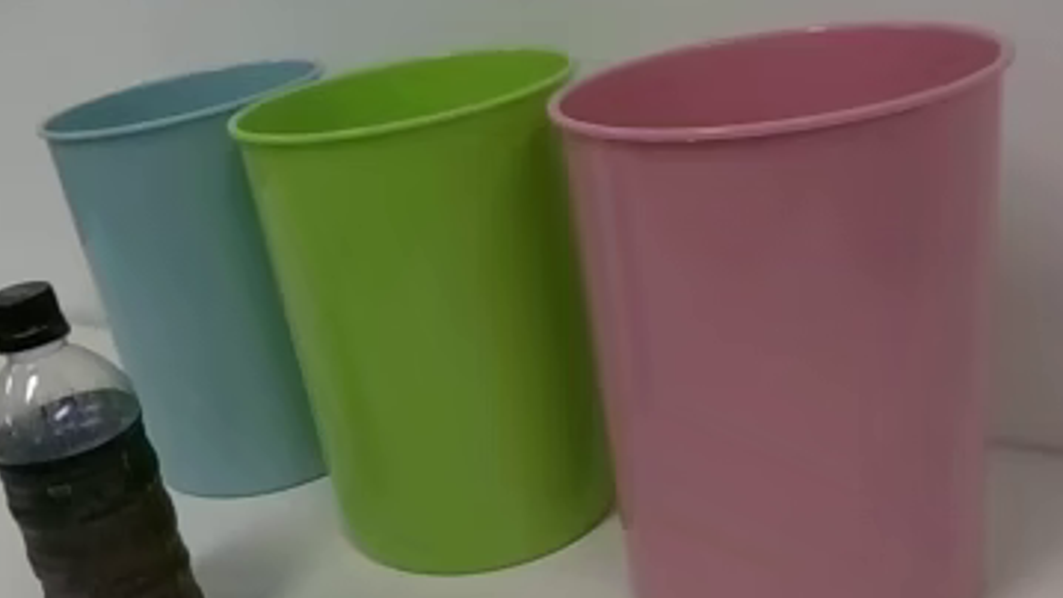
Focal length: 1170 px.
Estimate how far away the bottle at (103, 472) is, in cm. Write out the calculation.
True span ≈ 6.5 cm
Opposite edges: (11, 508), (154, 453)
Apparent span = √((154 − 11)² + (508 − 453)²) = 153 px
Depth = focal length × true span / apparent span = 1170 × 6.5 / 153 = 49.7 cm
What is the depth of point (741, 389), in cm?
41.2
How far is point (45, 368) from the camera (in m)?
0.491
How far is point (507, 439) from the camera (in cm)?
54.2
